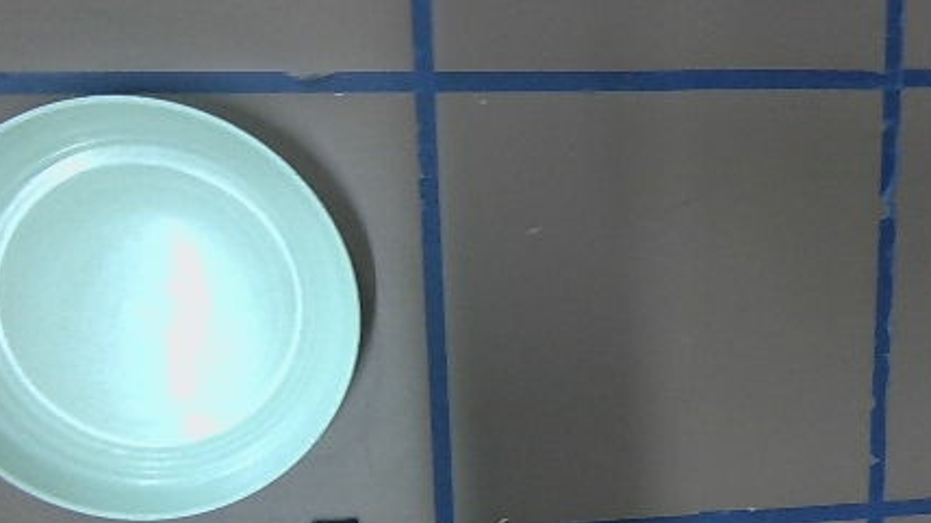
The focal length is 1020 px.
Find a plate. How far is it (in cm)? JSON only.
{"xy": [131, 300], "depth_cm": 47.8}
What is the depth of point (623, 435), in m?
0.536
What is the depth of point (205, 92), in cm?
47.4
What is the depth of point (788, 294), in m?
0.537
